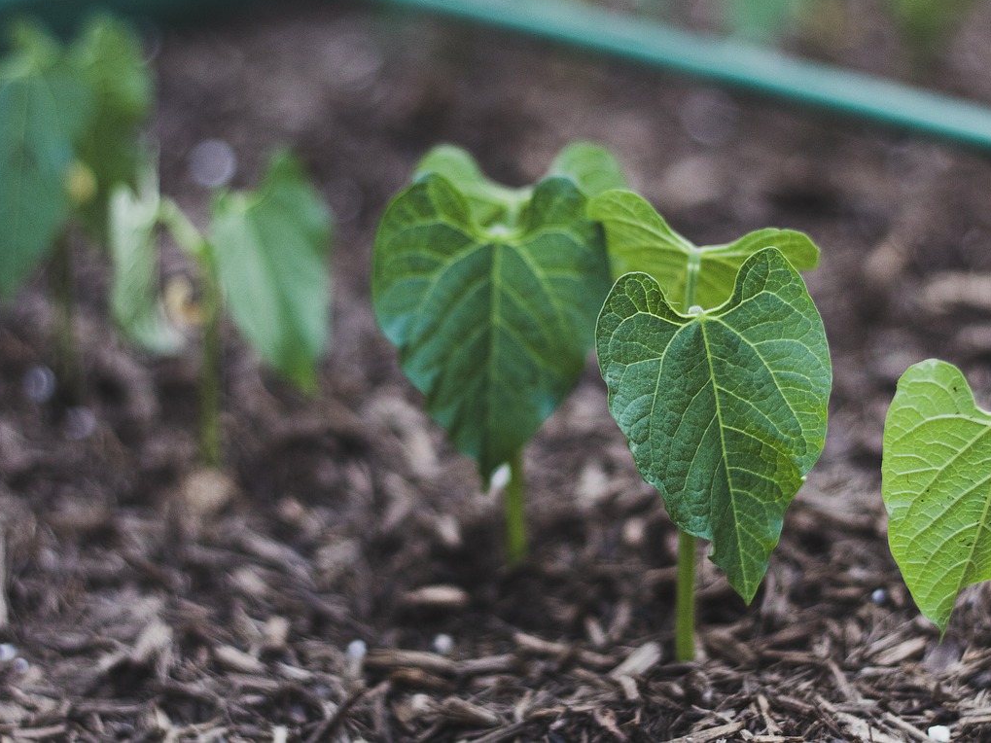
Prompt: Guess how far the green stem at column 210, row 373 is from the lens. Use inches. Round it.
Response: 18

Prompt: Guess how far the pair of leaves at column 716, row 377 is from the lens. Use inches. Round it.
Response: 14

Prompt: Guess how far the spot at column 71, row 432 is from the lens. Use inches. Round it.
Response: 20

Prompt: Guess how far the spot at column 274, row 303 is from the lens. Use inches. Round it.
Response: 17

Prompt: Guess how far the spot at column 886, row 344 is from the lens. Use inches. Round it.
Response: 21

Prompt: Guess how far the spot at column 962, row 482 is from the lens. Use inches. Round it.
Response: 14

